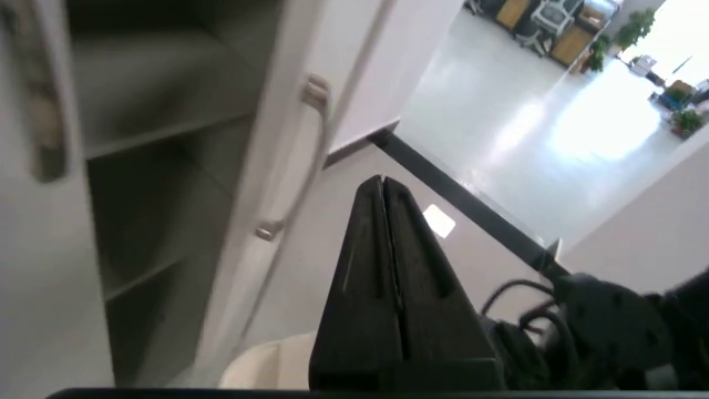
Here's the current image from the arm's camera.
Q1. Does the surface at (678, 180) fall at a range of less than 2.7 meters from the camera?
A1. Yes

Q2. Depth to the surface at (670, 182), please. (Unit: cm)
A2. 109.4 centimeters

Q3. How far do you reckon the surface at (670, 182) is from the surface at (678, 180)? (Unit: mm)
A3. 19 millimeters

